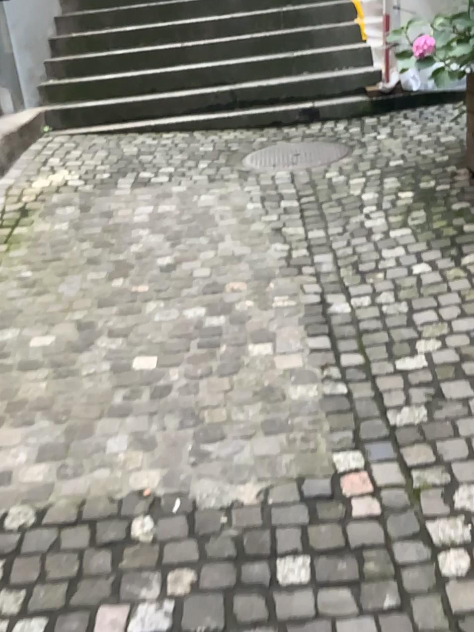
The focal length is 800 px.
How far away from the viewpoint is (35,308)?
11.3 ft

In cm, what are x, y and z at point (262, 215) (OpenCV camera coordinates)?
(13, -53, 423)

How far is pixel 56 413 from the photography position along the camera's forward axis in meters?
2.67

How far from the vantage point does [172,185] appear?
483 centimetres

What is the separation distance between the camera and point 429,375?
263cm

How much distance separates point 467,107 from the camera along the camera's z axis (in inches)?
150

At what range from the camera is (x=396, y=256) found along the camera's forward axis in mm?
3502

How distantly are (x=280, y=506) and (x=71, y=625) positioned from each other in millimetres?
621

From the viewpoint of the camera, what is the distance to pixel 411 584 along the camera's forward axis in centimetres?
184

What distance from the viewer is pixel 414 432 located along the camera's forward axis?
7.78ft

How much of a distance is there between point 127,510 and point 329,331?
1146 mm

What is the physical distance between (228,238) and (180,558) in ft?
7.37

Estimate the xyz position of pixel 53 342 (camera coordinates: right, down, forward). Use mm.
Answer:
(-718, 104, 3144)

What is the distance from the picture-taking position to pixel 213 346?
2977mm

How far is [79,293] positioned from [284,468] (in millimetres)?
1612

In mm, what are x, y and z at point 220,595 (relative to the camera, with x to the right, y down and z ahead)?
(-37, 655, 1855)
